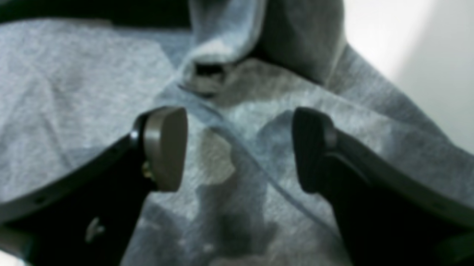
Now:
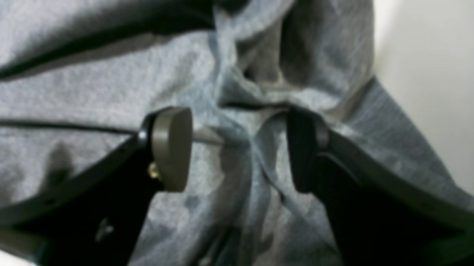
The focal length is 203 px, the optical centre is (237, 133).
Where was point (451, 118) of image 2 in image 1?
out of view
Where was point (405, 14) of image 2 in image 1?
out of view
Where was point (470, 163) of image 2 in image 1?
out of view
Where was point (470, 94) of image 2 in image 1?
out of view
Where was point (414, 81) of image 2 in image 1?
out of view
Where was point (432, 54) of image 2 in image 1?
out of view
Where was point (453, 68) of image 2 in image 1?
out of view
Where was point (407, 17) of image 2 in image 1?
out of view
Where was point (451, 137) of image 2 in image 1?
out of view
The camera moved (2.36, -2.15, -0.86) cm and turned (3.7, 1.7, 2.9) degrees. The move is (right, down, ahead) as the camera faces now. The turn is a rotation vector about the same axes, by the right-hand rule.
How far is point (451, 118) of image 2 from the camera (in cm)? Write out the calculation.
Same point in image 1: out of view, so can't triangulate
Depth: about 15.2 cm
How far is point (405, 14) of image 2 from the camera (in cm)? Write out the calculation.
Same point in image 1: out of view, so can't triangulate
Depth: about 14.1 cm
